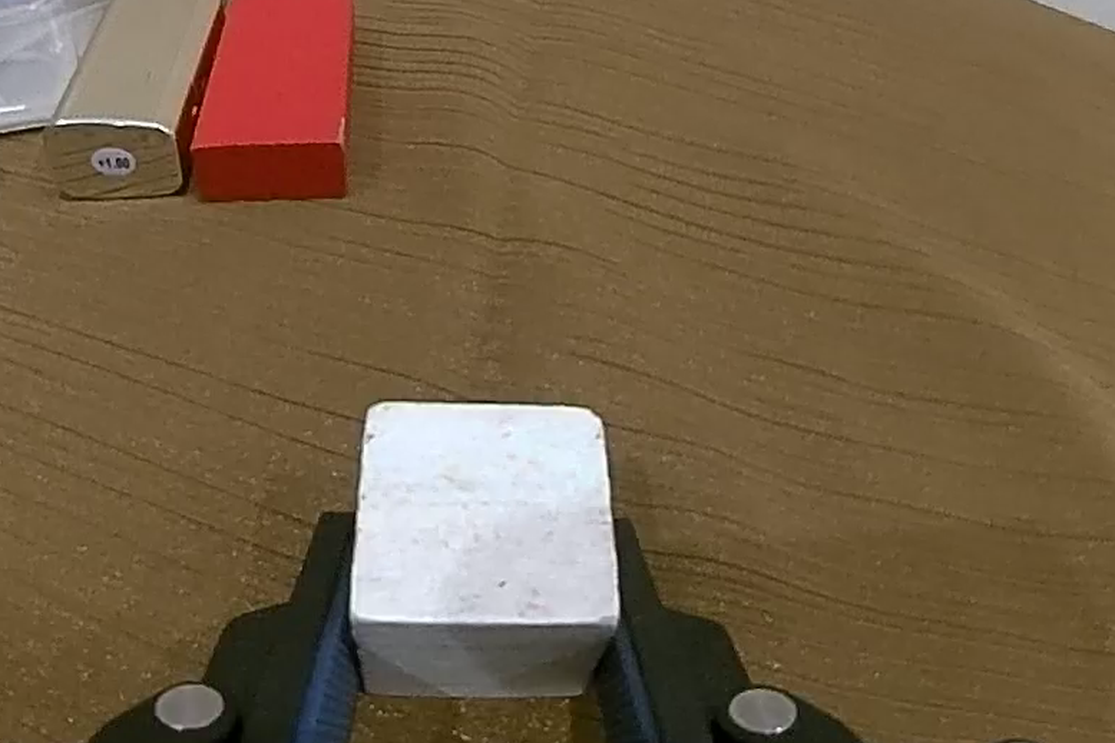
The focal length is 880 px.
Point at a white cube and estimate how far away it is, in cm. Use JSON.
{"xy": [482, 551], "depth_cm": 9.5}
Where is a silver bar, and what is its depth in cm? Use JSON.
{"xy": [145, 86], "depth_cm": 16.6}
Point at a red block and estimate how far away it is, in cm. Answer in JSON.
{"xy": [278, 98], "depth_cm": 16.9}
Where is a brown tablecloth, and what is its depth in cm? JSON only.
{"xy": [916, 251], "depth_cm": 17.0}
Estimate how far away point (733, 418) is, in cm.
14.2
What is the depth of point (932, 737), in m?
0.105
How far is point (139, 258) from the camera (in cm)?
15.7
